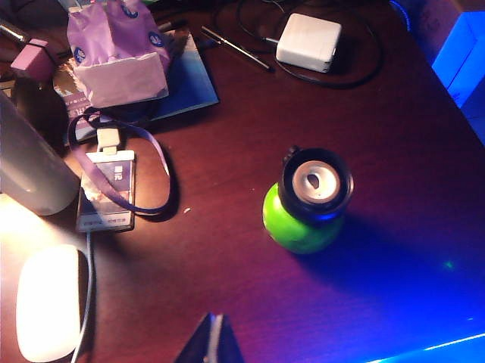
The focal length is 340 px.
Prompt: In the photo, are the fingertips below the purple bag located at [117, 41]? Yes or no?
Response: Yes.

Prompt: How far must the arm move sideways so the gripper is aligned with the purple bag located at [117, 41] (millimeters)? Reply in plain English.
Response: The horizontal offset in the image from the tool tip to the purple bag located at [117, 41] is 147mm to the left.

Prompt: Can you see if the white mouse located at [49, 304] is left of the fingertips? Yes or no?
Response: yes

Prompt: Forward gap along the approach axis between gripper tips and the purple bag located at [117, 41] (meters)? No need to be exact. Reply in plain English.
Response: In the gripper's forward direction, the gap from the tips to the purple bag located at [117, 41] measures 0.36m.

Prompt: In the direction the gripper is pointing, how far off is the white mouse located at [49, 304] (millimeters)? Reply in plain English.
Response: Measured along the approach axis, the fingertips are short of the white mouse located at [49, 304] by 173mm.

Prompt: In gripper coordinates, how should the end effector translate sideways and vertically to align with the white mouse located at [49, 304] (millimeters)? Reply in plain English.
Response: The sideways and vertical offset from the gripper's axis to the white mouse located at [49, 304] is 189mm to the left and 191mm down.

